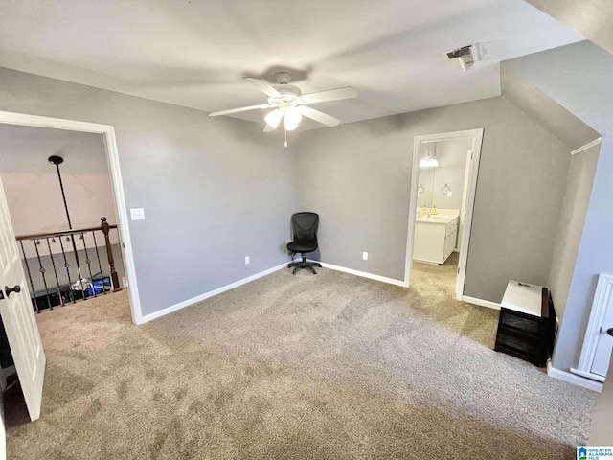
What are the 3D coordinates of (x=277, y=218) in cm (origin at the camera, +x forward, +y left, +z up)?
(418, 49, 18)

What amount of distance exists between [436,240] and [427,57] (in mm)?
3241

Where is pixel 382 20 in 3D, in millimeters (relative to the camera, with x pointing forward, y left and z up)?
(1358, -415, 1140)

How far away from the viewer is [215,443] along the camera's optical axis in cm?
146

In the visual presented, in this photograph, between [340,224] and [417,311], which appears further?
[340,224]

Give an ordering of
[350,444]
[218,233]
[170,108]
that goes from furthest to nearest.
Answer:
[218,233]
[170,108]
[350,444]

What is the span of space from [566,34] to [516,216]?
1.70 m

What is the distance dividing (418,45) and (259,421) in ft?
8.57

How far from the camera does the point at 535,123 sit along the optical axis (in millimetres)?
2463

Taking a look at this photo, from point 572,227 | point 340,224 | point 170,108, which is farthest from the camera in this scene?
point 340,224

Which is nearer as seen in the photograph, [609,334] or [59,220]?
[609,334]

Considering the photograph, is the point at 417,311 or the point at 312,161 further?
the point at 312,161

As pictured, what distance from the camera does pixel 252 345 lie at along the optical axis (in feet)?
7.65

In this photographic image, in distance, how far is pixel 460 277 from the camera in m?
3.12

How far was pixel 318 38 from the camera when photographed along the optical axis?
1530 mm

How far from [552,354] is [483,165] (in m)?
1.89

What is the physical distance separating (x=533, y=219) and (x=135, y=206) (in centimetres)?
413

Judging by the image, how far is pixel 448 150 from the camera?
495 cm

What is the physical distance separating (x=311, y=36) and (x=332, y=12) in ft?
0.80

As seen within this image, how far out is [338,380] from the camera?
75.2 inches

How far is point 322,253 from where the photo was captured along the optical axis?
14.5ft

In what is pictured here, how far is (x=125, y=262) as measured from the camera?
259 centimetres

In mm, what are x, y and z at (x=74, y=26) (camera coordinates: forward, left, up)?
(1365, 1272, 1114)
